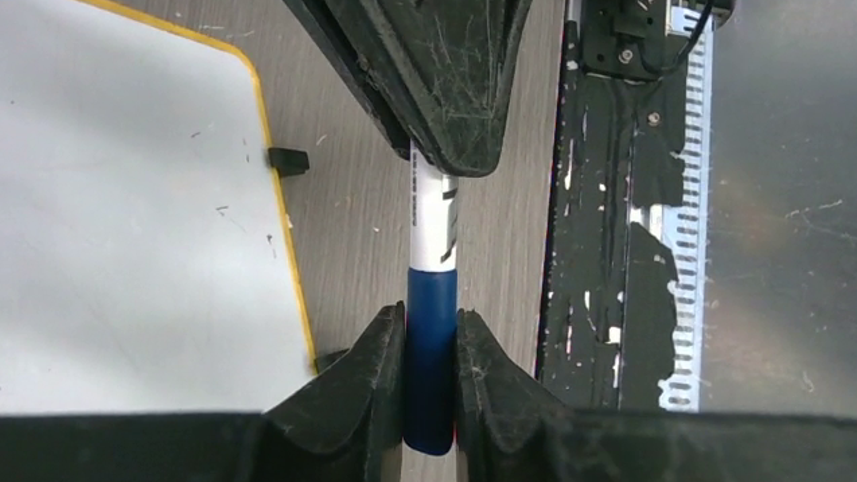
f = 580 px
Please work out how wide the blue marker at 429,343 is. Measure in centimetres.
1.1 centimetres.

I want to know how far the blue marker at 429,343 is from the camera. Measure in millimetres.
124 millimetres.

